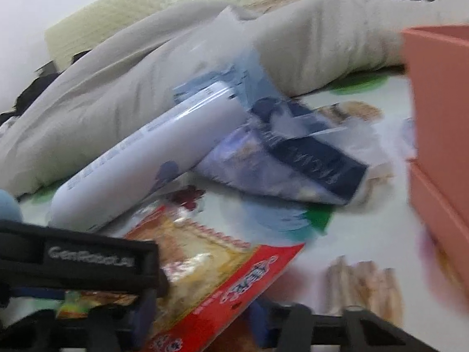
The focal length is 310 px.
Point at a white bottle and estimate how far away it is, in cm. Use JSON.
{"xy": [173, 143], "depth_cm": 28.0}
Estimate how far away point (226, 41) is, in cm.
37.3
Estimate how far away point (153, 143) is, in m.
0.281
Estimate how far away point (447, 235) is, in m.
0.122
